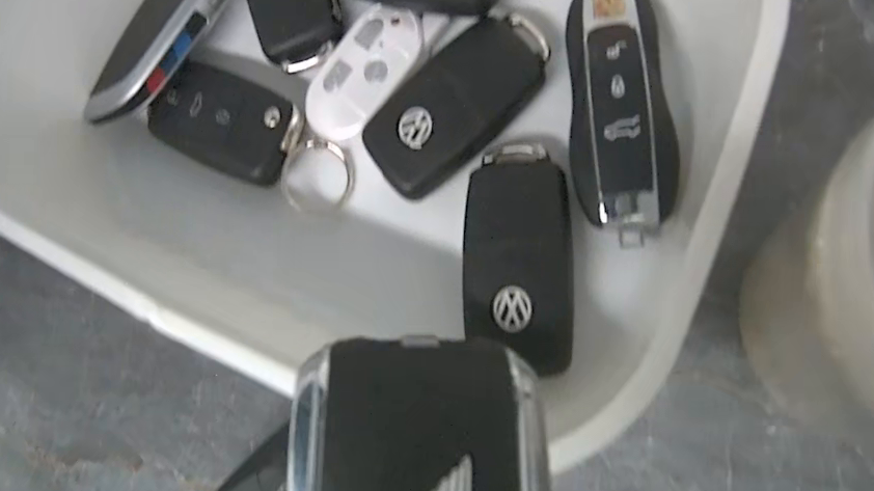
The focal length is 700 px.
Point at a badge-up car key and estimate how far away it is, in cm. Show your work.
Pixel: (622, 126)
Opposite edges: (570, 115), (668, 106)
Size in pixels = sqrt((668 - 570)^2 + (115 - 106)^2) = 98 px
True size ≈ 2.9 cm
Depth = focal length * true size / size in pixels = 700 * 2.9 / 98 = 20.7 cm
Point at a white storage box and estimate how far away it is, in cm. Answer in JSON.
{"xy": [248, 277], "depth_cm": 26.4}
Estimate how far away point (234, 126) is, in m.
0.259
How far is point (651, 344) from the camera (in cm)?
15.6
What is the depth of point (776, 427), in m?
0.201
